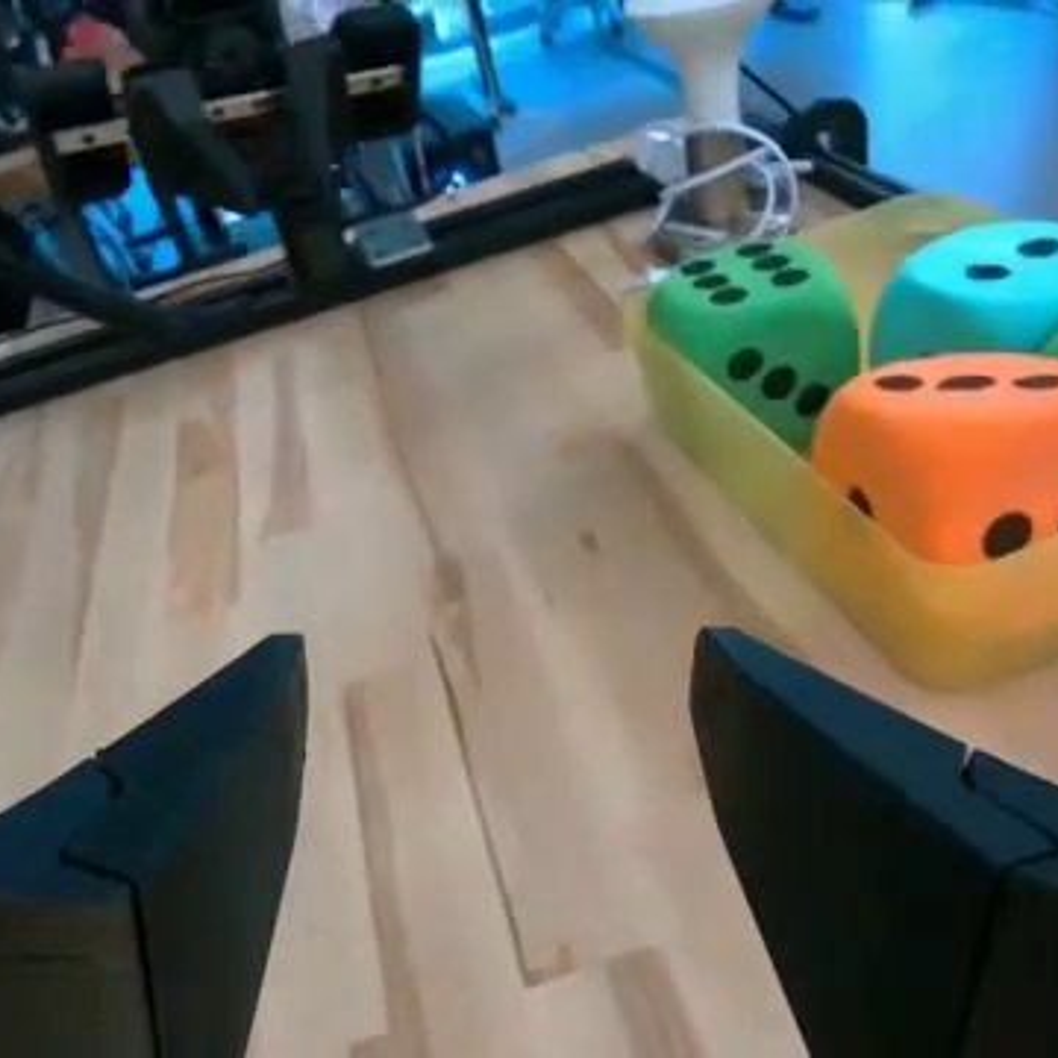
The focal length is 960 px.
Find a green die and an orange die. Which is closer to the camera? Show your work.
Green die: at (750, 307), depth ≈ 42.3 cm
Orange die: at (980, 445), depth ≈ 29.9 cm
Comparison: 29.9 < 42.3
Answer: orange die
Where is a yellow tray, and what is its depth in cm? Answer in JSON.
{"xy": [968, 621], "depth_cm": 30.8}
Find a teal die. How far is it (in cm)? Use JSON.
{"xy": [1000, 280], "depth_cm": 38.3}
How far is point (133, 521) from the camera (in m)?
0.573
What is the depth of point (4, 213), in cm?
151.4
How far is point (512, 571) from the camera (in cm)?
45.1
